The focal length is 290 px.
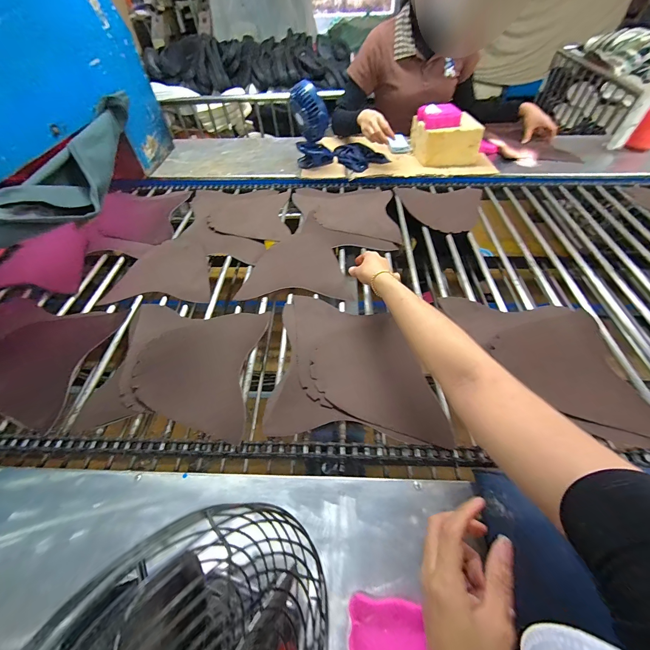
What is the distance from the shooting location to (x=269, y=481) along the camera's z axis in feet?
1.403

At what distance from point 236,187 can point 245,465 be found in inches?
34.21

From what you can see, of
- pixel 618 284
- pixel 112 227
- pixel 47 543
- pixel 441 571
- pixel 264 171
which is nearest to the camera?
pixel 441 571

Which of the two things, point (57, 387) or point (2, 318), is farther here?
point (2, 318)

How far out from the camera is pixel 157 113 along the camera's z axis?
1004 millimetres

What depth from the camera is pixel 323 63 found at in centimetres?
137.3

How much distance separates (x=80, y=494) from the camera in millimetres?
406

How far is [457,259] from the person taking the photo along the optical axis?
2.390ft

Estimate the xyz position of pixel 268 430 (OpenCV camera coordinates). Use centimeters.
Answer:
(-9.2, 17.2, 47.8)

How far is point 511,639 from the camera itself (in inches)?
8.25

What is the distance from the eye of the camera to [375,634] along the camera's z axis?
317 mm

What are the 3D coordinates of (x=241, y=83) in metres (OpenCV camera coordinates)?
(-0.383, -1.115, 1.354)

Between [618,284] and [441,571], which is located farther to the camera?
[618,284]

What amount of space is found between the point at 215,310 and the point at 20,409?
360 mm

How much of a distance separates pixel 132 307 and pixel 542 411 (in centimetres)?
73.2

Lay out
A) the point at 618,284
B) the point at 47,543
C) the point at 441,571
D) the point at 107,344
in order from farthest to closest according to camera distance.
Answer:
the point at 618,284 → the point at 107,344 → the point at 47,543 → the point at 441,571

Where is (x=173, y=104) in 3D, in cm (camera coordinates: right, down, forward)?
(-69.9, -101.8, 135.6)

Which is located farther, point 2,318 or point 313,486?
point 2,318

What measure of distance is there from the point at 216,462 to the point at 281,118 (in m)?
1.482

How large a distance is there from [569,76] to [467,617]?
2.490m

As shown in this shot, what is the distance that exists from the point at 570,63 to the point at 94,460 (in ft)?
8.603

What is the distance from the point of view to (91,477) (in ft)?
1.373

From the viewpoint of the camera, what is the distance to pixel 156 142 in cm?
100.3
